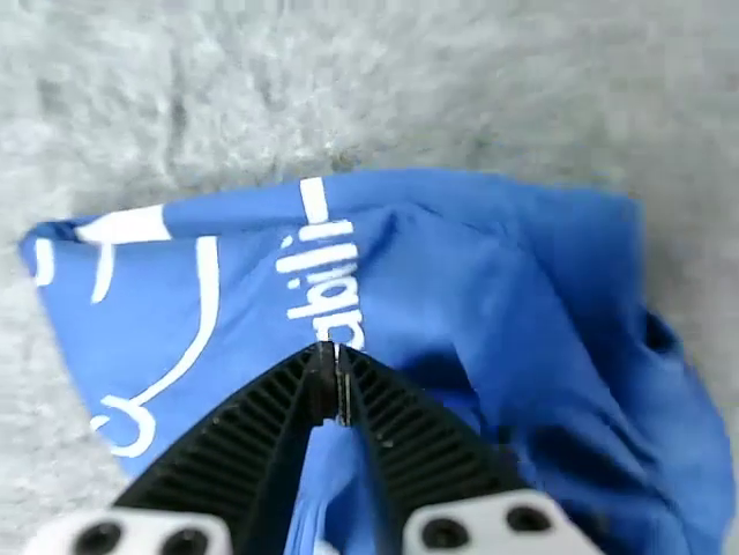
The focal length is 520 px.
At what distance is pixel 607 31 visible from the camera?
124 millimetres

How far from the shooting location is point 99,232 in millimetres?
146

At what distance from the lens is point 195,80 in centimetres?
13.0

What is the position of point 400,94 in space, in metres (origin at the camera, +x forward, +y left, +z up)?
(0.130, -0.011, 0.044)

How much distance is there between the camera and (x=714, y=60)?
127mm

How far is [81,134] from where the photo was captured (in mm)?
136

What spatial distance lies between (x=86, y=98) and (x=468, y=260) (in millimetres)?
106

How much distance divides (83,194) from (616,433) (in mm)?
159

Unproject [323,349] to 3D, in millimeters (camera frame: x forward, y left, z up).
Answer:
(124, 8, -19)

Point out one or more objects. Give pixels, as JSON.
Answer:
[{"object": "blue shirt", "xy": [520, 301]}]

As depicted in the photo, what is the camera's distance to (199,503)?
8.1 centimetres

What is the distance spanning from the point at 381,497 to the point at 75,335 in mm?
109

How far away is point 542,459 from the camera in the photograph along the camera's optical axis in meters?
0.15

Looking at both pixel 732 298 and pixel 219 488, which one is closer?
pixel 219 488

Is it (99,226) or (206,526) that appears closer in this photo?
(206,526)

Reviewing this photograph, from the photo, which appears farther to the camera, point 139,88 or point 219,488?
point 139,88

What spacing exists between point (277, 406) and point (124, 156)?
8.1cm

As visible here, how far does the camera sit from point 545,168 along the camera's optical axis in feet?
0.45
